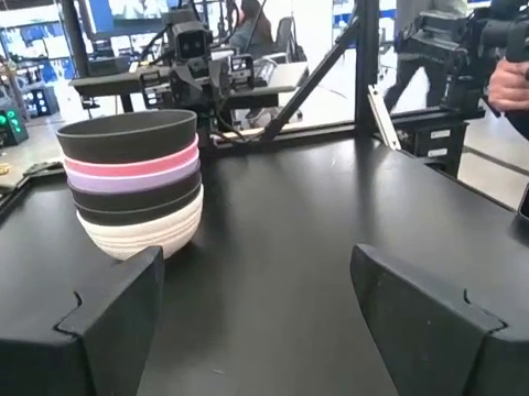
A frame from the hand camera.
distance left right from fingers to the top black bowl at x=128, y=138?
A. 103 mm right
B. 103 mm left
B. 103 mm left
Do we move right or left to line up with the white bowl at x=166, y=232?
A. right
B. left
B. left
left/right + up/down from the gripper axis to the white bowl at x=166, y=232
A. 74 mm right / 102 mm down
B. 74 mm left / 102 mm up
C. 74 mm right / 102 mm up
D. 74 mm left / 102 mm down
D. 74 mm left / 102 mm down
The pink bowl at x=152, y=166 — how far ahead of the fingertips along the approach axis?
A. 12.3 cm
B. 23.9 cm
B. 23.9 cm
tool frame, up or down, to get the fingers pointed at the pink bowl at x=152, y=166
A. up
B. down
B. down
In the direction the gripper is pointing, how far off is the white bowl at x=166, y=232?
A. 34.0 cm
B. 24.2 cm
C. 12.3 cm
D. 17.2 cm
B. 24.2 cm
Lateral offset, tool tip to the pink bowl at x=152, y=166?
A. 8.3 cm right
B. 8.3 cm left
B. 8.3 cm left
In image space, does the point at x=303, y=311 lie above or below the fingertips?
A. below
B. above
A. below
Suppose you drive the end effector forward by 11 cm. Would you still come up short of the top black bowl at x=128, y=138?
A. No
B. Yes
B. Yes
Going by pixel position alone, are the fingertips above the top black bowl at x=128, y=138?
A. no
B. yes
A. no
